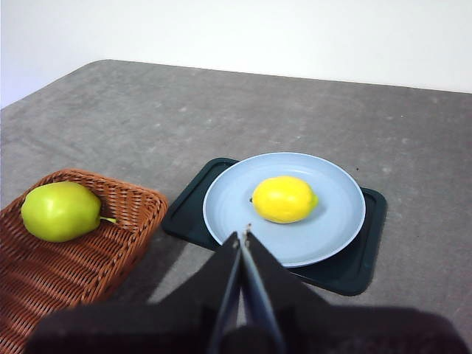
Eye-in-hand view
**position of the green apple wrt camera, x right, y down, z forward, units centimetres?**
(-20.8, 4.2, 38.4)

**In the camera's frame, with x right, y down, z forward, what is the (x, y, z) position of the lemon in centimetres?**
(4.9, 2.8, 38.5)

